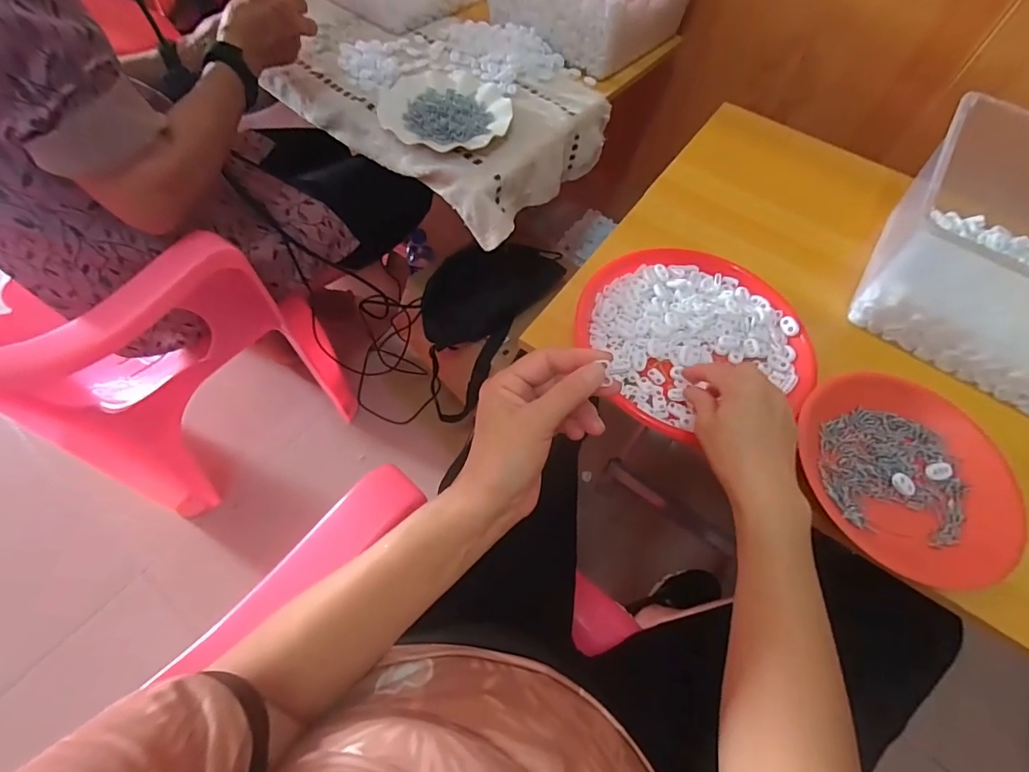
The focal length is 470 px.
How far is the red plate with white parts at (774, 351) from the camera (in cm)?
49.2
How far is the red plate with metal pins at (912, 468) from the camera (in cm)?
44.4
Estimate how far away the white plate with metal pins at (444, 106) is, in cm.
68.4
